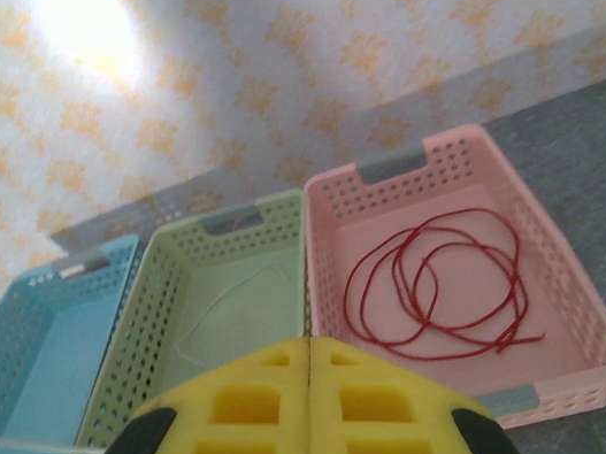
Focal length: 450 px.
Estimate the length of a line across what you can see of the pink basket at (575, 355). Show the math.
Actual span ≈ 29.3 cm
Opposite edges: (364, 162), (523, 425)
Span in the image = √((523 - 364)² + (425 - 162)²) = 307 px
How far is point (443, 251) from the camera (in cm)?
48.5
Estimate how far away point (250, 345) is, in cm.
49.0
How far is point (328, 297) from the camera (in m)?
0.437
